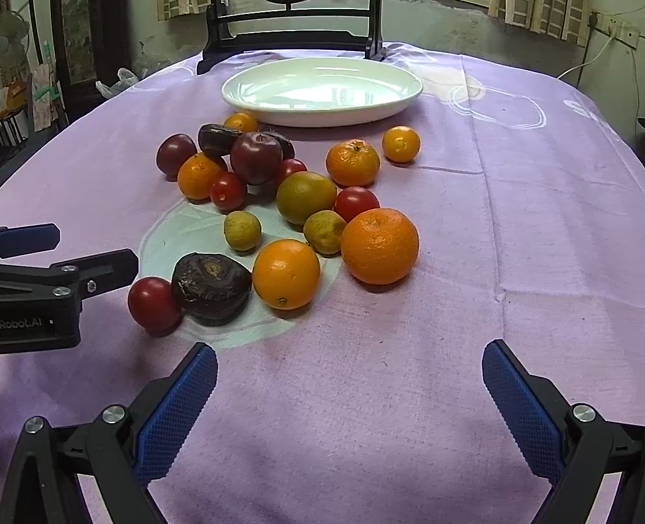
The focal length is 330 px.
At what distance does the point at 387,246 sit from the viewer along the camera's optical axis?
0.17m

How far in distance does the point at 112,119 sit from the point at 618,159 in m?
0.75

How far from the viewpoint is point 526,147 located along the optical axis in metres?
0.30

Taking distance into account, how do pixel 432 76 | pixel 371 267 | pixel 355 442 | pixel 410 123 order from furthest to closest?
pixel 432 76, pixel 410 123, pixel 371 267, pixel 355 442

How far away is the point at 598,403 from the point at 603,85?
126.3 centimetres

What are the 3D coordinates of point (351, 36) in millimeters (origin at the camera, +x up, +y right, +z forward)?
(412, 45, 500)

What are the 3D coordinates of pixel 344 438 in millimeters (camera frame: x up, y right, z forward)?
(-80, 8, 135)

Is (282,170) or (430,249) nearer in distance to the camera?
(430,249)

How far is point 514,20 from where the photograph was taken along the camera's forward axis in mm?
617

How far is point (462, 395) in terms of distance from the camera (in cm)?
14.3

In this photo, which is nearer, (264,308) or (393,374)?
(393,374)

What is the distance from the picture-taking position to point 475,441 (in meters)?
0.13

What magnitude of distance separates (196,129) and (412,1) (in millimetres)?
992

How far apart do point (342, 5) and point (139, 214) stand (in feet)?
3.71

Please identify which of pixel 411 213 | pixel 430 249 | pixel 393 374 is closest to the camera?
pixel 393 374

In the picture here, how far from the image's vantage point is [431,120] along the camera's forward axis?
34.9 centimetres

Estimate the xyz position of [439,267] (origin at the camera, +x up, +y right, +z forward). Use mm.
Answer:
(-4, 74, 201)

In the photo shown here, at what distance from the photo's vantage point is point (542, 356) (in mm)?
148

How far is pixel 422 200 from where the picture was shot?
250 mm

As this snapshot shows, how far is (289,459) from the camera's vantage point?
12.9 cm

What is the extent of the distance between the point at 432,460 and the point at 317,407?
59 millimetres

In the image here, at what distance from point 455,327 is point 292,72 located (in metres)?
0.45
